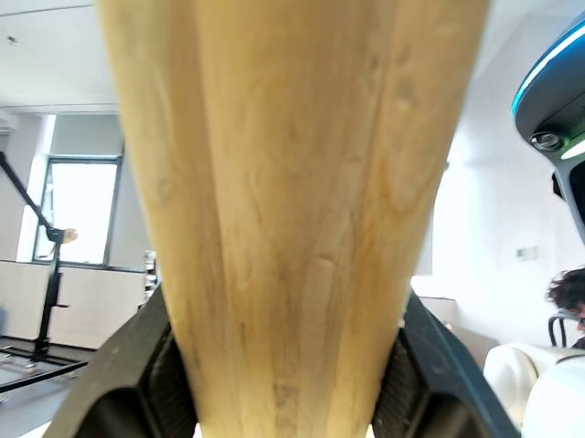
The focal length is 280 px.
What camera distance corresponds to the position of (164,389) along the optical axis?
0.06 metres

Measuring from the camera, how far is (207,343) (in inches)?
2.23

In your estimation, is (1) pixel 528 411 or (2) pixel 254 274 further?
(1) pixel 528 411

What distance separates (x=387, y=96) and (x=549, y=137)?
0.602 feet

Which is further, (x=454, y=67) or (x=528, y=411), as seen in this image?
(x=528, y=411)

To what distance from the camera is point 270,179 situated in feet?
0.14

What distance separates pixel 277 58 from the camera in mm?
35

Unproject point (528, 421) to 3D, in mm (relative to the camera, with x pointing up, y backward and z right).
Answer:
(-117, -175, 152)

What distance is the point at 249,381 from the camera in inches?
2.37

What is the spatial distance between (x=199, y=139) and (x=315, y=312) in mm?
36

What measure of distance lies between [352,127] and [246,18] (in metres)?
0.02

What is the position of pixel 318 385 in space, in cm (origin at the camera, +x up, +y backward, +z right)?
(-3.2, -6.0, 0.6)

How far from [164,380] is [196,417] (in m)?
0.02

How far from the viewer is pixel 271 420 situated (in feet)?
0.21

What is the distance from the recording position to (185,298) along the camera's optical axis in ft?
0.17

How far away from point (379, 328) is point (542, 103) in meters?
0.17

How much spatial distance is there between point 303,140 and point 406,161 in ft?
0.05

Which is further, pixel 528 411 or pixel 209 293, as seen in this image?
pixel 528 411

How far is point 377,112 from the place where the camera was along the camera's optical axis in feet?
0.13

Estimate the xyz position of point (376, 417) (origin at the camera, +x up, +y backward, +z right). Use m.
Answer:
(-0.043, -0.067, 0.020)

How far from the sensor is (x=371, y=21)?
0.111 feet
